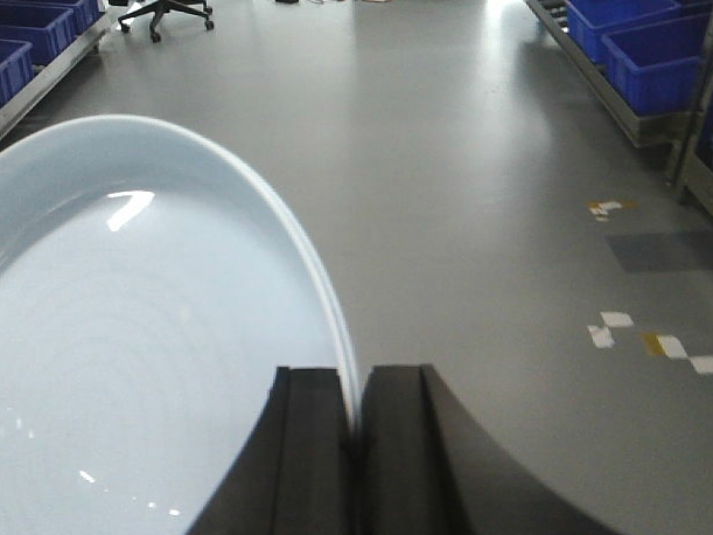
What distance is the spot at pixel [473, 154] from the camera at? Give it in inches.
About 86.0in.

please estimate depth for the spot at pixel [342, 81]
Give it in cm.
About 291.1cm.

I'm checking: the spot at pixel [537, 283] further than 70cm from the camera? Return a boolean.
True

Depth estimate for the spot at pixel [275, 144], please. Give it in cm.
About 240.8cm.

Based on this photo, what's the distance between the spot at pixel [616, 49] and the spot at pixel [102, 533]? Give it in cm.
About 218.4cm.

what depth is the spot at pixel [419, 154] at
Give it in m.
About 2.225m.

